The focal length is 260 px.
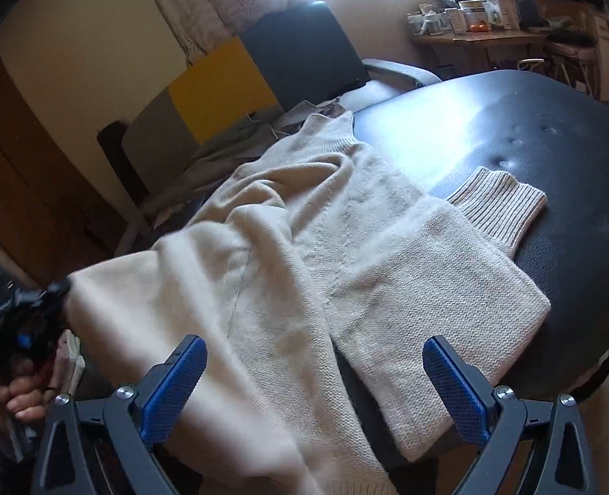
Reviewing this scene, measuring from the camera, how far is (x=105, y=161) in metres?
1.10

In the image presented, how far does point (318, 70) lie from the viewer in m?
0.82

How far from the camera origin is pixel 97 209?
3.900 ft

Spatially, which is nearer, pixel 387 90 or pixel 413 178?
pixel 413 178

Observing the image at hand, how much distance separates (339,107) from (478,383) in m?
0.81

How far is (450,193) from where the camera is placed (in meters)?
0.22

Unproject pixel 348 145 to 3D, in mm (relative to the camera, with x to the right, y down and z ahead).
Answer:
(64, -151, 360)

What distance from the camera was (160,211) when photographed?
0.92m

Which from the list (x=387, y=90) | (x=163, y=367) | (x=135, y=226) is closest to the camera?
(x=163, y=367)

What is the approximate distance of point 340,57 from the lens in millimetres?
788

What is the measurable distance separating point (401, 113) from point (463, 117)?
10.5 centimetres

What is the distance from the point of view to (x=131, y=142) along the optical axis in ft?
3.11

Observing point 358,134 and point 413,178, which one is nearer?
point 413,178

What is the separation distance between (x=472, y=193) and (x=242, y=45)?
100.1 centimetres

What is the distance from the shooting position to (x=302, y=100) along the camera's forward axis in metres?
0.80

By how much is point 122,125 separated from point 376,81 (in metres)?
1.22

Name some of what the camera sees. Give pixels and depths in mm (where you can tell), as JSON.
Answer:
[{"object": "yellow panel", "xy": [217, 89], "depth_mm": 853}, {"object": "black padded table", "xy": [547, 140]}, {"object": "dark office chair", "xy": [302, 47], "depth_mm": 774}, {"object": "beige knit sweater", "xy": [315, 233]}, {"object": "cluttered shelf", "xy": [475, 17]}]

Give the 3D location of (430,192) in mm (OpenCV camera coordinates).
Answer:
(124, -56, 233)
